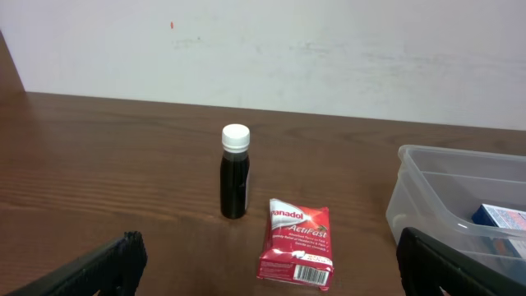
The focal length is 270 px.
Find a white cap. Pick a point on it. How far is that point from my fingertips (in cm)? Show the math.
Where the fingertips would meet: pixel (262, 243), depth ≈ 9.5 cm
White cap: pixel (236, 131), depth ≈ 28.1 cm
Forward = object depth − fingertip depth = 28.1 − 9.5 = 18.6 cm
Right of the fingertips ≈ -2.9 cm
Down from the fingertips ≈ -5.1 cm
Straight-line distance = √(forward² + right² + down²) = √(18.6² + (-2.9)² + (-5.1)²) = 19.5 cm
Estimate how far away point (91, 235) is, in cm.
28.9
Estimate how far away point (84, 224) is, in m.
0.301
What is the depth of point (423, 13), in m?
0.491
